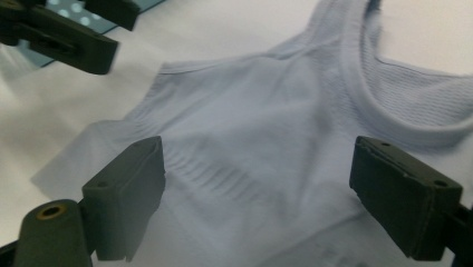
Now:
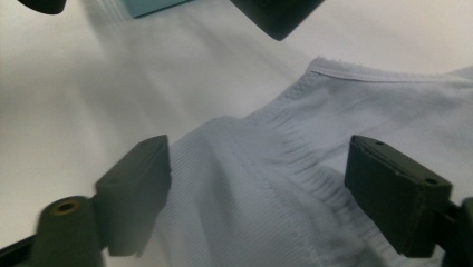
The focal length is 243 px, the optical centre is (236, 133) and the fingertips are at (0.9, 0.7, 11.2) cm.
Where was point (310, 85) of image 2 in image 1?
[160, 83]
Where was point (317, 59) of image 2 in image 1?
[163, 64]
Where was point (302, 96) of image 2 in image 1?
[157, 92]
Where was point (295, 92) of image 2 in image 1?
[152, 91]
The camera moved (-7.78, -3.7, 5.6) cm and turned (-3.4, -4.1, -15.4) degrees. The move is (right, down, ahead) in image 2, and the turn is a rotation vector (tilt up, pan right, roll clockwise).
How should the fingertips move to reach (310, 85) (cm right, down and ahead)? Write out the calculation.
Same point in image 1: (160, 83)
Lens distortion: small
Corrected for the turn = (160, 83) rotated by (3.4, 4.1, 15.4) degrees = (195, 53)
Parallax in x = 195 - 310 = -115 px
Pixels from centre = 195 - 236 = -41 px
Depth = (focal length · move right - pixels from centre · move ahead) / parallax = (243 · (-7.78) - (-41) · 5.6) / (-115) = (-1890.54 - (-229.6)) / (-115) = -1660.94 / (-115) = 14.4 cm
Right of the camera = (x - centre x) · depth / focal length = (310 - 236) · 14.4 / 243 = 4.4 cm
Down from the camera = (y - centre y) · depth / focal length = (85 - 133) · 14.4 / 243 = -2.8 cm
From the fingertips = (right, down, depth) - fingertips = (4.4, -2.8, 14.4) - (0.9, 0.7, 11.2) = (3.5, -3.5, 3.2) cm
Would closing now pinch that exact spot? no
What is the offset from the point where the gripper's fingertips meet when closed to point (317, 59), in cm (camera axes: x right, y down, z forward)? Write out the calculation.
Same point in image 1: (163, 64)
Lens distortion: small
Corrected for the turn = (163, 64) rotated by (3.4, 4.1, 15.4) degrees = (203, 35)
Parallax in x = 203 - 317 = -114 px
Pixels from centre = 203 - 236 = -33 px
Depth = (focal length · move right - pixels from centre · move ahead) / parallax = (243 · (-7.78) - (-33) · 5.6) / (-114) = (-1890.54 - (-184.8)) / (-114) = -1705.74 / (-114) = 15.0 cm
Right of the camera = (x - centre x) · depth / focal length = (317 - 236) · 15.0 / 243 = 5.0 cm
Down from the camera = (y - centre y) · depth / focal length = (59 - 133) · 15.0 / 243 = -4.6 cm
From the fingertips = (right, down, depth) - fingertips = (5.0, -4.6, 15.0) - (0.9, 0.7, 11.2) = (4.1, -5.3, 3.8) cm
Would closing now pinch that exact spot? no
